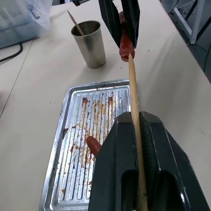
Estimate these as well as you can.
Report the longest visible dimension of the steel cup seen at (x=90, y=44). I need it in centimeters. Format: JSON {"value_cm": 9.7}
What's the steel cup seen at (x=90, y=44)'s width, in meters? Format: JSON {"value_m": 0.050}
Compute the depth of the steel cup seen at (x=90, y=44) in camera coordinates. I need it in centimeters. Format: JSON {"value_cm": 34.2}
